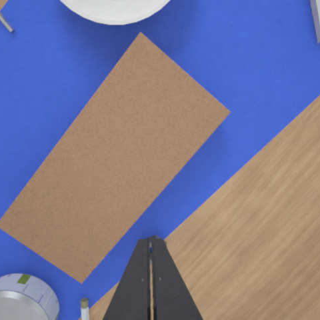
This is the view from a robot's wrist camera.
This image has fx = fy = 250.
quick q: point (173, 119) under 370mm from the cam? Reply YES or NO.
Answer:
YES
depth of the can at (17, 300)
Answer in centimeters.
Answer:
24.3cm or so.
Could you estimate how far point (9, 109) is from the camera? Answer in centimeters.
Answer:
It's about 23.8cm away.
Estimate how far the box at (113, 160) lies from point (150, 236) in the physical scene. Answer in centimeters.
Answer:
I get 10.7cm.
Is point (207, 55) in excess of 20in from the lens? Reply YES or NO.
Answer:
NO
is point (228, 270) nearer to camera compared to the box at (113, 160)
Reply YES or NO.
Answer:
NO
